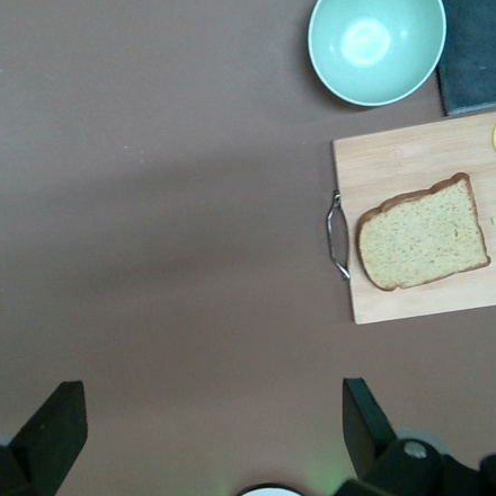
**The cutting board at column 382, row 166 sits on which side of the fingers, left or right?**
right

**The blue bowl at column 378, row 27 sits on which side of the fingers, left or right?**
right

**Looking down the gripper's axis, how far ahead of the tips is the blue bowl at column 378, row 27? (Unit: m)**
0.32 metres

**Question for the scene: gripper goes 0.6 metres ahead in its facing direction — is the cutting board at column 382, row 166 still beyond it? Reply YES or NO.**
NO

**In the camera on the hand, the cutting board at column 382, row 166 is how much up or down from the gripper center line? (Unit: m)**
up by 0.09 metres

